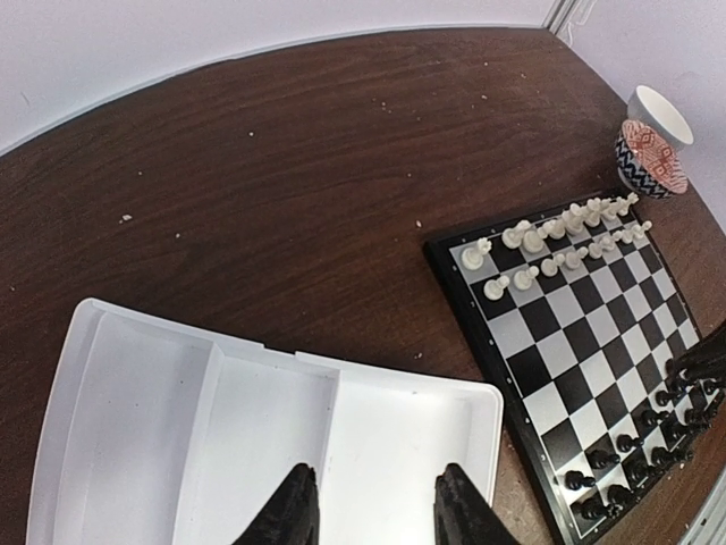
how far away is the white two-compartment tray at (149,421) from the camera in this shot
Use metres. roughly 0.217 metres
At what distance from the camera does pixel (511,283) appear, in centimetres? roughly 29.5 centimetres
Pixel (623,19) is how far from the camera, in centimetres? roughly 48.8 centimetres
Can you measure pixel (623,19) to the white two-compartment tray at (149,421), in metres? roughly 0.891 metres
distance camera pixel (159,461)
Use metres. roughly 0.208 metres
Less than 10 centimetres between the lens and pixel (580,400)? no
